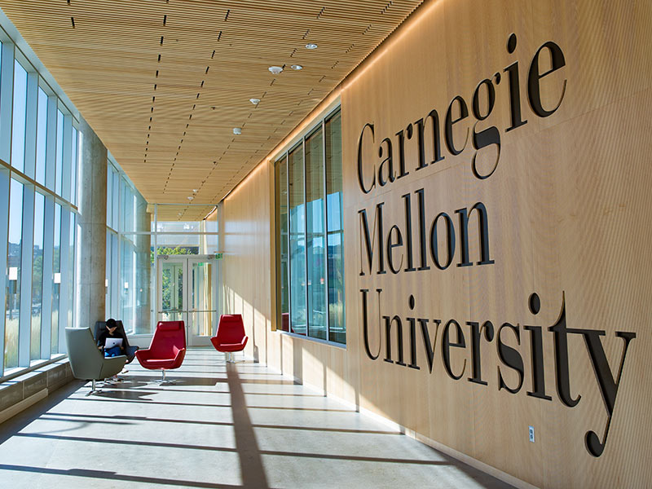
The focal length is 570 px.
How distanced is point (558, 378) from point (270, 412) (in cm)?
407

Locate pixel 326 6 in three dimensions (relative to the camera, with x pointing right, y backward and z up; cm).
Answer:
(0, -509, 214)

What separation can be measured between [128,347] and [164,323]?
3.07ft

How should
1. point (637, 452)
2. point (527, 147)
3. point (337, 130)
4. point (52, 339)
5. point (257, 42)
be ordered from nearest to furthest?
1. point (637, 452)
2. point (527, 147)
3. point (257, 42)
4. point (337, 130)
5. point (52, 339)

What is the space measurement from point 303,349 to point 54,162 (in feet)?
16.8

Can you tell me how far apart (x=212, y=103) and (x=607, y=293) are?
5875 millimetres

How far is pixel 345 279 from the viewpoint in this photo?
730 cm

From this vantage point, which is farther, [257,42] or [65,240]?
[65,240]

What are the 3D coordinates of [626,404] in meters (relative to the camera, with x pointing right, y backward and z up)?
(1.70, -3.26, -0.91)

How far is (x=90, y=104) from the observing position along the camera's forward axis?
7.56 metres

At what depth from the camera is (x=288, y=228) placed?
10.4m

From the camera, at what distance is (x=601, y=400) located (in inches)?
135

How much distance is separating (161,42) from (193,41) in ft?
1.07

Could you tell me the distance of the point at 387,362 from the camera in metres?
6.11

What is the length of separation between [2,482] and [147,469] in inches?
42.9

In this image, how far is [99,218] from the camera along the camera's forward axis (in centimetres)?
1112

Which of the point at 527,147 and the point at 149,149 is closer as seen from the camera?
the point at 527,147

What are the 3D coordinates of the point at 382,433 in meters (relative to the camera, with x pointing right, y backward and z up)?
(0.58, -5.82, -1.93)

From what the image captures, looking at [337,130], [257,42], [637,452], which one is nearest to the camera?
[637,452]

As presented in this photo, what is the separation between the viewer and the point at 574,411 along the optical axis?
3612mm

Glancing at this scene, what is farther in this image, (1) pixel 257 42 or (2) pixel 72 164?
(2) pixel 72 164

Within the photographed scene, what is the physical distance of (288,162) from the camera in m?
10.4

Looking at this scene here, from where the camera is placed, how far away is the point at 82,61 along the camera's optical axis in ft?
20.2
